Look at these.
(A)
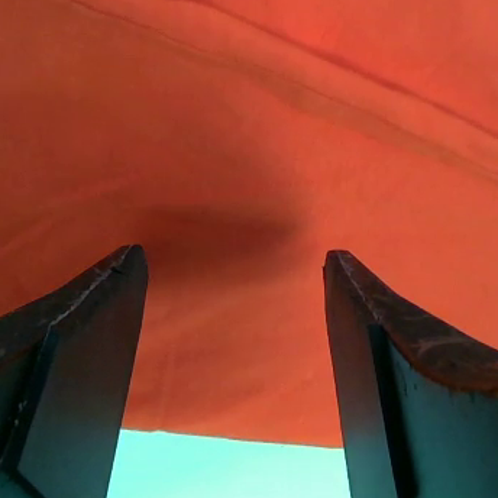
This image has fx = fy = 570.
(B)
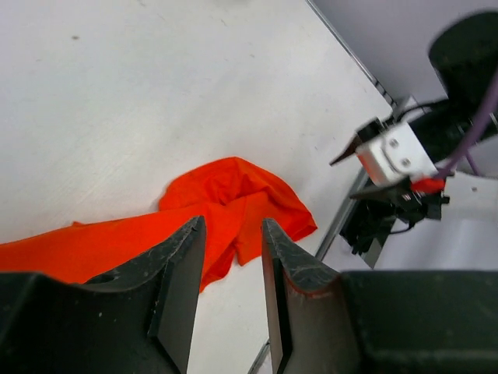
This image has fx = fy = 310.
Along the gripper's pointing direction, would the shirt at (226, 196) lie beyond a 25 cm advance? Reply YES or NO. NO
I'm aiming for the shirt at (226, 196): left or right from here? Left
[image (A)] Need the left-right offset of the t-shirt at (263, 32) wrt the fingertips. 0.8 cm right
